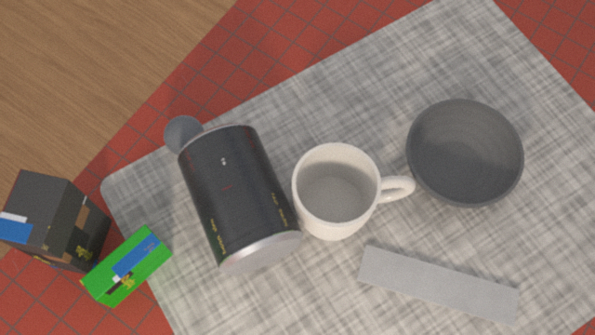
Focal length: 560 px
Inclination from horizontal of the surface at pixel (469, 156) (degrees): 0
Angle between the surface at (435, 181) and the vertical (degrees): 60
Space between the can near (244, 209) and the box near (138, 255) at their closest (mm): 34
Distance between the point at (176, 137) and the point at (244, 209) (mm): 110
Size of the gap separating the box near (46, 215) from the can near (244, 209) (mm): 74
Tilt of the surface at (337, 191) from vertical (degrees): 90
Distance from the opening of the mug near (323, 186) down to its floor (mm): 60
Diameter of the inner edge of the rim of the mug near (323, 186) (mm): 66
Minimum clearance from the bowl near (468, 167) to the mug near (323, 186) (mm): 8
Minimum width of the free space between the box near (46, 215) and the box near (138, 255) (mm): 13
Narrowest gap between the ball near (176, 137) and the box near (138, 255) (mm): 75
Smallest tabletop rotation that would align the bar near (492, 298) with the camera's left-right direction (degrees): 17
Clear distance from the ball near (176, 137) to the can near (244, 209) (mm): 9
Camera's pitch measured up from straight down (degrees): 22
